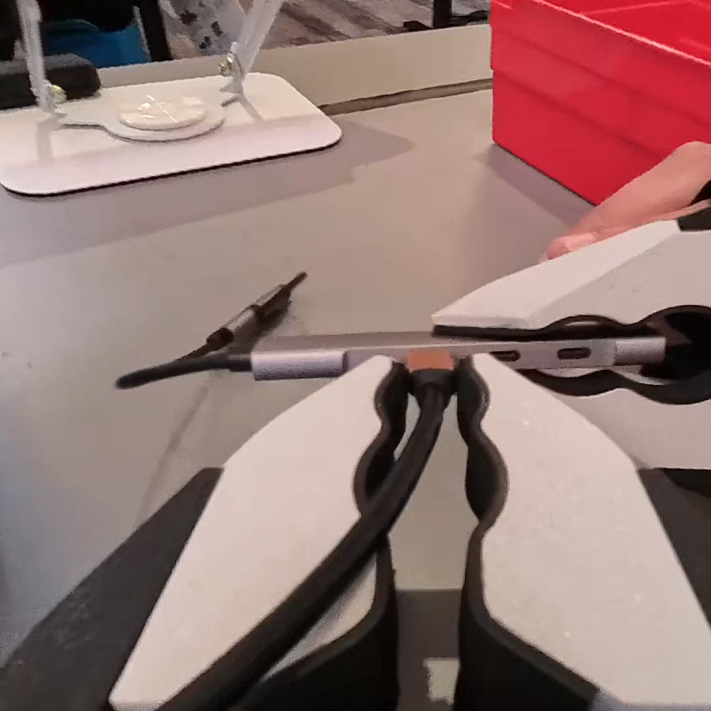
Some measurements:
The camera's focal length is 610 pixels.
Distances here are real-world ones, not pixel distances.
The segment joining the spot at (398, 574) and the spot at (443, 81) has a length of 502 millimetres.
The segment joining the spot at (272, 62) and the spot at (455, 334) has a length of 540 millimetres.
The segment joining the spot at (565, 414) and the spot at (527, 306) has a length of 52 millimetres.
